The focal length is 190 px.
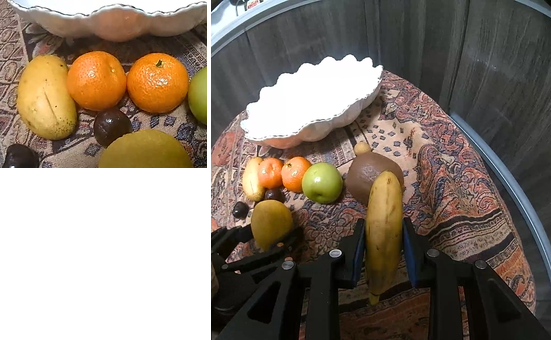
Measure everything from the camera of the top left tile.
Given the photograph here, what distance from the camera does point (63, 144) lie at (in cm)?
13.6

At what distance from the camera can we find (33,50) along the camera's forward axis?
21.1 centimetres

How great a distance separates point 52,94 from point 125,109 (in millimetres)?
60

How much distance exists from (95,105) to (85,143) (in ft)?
0.100

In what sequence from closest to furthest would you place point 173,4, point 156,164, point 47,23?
1. point 156,164
2. point 47,23
3. point 173,4

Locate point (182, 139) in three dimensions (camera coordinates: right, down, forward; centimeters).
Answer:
(5.9, 4.1, 12.7)

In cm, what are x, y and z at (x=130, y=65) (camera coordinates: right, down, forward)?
(2.5, -1.8, 17.9)

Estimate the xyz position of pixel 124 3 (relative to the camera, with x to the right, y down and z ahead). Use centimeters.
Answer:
(2.3, -11.1, 24.0)

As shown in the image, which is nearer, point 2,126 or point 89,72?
point 89,72

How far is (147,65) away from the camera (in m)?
0.131

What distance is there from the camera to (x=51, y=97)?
0.436ft

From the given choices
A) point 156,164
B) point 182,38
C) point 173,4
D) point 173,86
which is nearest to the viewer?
point 156,164

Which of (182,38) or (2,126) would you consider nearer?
(2,126)

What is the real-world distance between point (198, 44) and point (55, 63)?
0.150 meters

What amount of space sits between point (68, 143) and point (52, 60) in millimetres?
68

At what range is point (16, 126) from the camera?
0.500ft

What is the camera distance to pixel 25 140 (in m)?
0.143

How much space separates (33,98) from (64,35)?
6.8 cm

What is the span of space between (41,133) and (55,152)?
1.8 centimetres

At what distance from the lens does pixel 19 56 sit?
0.687 feet

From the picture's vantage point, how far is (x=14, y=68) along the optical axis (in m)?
0.198

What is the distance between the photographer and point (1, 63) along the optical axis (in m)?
0.208

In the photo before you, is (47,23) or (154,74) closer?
(154,74)
